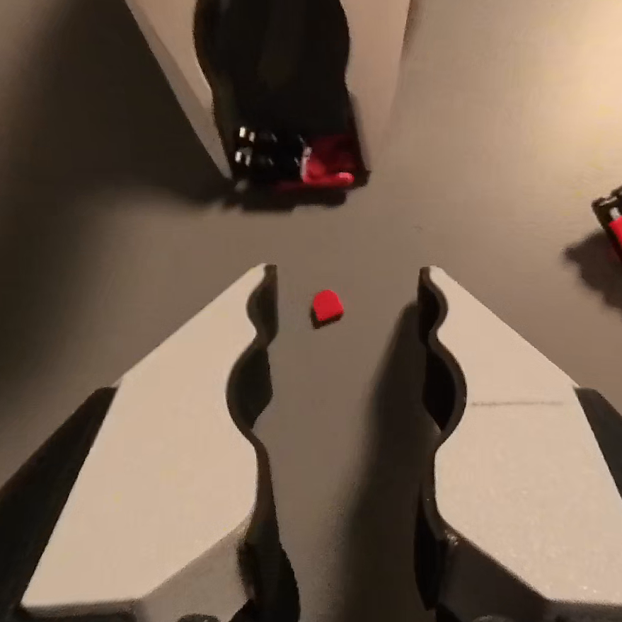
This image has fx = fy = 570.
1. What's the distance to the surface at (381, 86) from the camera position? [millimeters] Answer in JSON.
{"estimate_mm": 153}
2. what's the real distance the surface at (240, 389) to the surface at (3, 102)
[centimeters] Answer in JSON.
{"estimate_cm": 16.8}
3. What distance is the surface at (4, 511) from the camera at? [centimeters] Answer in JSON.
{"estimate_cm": 7.6}
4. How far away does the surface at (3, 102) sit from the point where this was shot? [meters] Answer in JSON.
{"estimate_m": 0.209}
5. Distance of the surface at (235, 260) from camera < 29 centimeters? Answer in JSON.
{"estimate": true}
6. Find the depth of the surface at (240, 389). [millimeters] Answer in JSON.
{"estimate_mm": 100}
